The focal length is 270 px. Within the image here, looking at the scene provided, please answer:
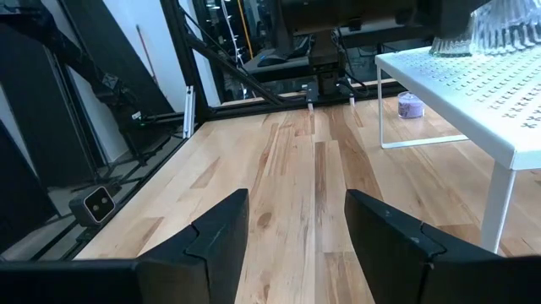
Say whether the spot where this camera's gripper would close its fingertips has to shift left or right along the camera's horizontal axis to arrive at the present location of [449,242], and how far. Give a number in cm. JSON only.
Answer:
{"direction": "right", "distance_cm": 3.0}

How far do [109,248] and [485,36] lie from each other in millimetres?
511

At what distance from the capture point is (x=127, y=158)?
2.978m

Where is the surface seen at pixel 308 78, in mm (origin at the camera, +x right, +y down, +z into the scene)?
(122, -277, 1014)

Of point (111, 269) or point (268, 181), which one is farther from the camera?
point (268, 181)

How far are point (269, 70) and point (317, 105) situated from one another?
16.71 inches

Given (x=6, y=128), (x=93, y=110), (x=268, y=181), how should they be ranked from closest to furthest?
1. (x=268, y=181)
2. (x=6, y=128)
3. (x=93, y=110)

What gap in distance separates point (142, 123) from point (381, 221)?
912 millimetres

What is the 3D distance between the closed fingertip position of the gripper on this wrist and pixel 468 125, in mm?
135

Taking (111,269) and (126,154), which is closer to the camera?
(111,269)

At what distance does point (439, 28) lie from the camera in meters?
0.191

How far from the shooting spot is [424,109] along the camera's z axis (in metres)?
0.592

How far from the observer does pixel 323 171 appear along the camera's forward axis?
0.445 meters

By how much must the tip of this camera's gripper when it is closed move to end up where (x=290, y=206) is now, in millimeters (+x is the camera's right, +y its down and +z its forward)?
(10, 53, 270)

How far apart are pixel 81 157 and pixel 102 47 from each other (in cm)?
110.3

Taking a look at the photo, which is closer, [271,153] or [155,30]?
[271,153]

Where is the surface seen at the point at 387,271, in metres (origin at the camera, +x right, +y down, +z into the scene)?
(0.031, 0.032, 0.075)

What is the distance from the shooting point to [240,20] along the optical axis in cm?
318.7

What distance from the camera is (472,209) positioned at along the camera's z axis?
0.314 meters

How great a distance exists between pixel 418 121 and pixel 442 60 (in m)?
0.255

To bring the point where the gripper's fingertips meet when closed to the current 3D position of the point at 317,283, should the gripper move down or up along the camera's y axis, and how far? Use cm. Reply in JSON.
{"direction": "down", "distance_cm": 10.7}

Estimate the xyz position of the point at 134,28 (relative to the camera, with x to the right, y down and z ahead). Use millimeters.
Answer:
(-1704, -1523, 3298)

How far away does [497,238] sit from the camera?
16.3 centimetres

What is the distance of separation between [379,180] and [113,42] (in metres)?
3.277

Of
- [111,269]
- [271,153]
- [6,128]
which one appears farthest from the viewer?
[6,128]

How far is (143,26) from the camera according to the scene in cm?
331.9

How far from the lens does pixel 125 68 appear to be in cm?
293.2
